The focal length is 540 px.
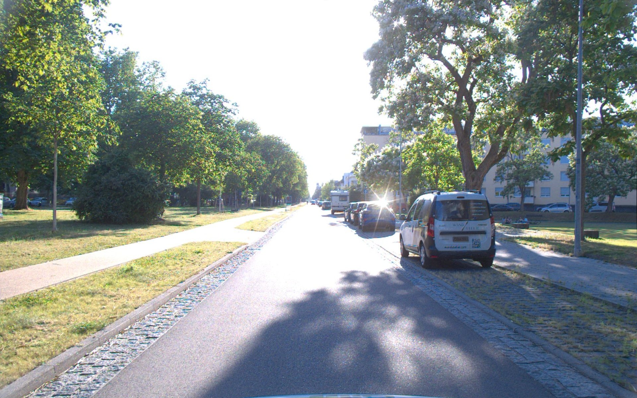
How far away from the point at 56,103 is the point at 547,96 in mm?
15593

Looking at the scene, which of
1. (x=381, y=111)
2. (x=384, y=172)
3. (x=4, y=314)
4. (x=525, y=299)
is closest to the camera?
(x=4, y=314)

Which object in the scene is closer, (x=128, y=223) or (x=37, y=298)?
(x=37, y=298)

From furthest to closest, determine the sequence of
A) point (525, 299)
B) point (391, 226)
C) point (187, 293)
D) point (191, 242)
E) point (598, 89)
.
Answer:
point (391, 226) → point (191, 242) → point (598, 89) → point (187, 293) → point (525, 299)

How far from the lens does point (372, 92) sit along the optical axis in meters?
31.9

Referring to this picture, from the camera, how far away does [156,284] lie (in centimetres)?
956

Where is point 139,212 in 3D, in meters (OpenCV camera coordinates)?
(-8.96, 0.79, 26.00)

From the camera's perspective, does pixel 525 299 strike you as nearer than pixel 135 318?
No

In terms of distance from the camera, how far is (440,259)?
13028mm

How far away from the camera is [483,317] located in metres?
7.29

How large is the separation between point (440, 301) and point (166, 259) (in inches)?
288

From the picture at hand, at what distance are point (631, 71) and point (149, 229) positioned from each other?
1896cm

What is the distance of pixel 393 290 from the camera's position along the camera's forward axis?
31.0 ft

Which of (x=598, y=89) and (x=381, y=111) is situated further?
(x=381, y=111)

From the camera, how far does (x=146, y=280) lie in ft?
33.1

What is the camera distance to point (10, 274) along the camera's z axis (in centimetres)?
1002

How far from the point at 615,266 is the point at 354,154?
1858 inches

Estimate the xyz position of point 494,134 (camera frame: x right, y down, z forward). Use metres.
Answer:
(8.45, -2.90, 26.48)

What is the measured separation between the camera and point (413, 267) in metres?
13.3

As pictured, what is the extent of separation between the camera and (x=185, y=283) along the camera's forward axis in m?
9.83

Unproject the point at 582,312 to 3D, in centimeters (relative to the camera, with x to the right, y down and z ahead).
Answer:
(358, 154, 739)

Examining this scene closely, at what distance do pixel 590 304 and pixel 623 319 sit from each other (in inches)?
36.4

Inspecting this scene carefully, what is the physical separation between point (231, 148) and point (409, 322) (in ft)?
107
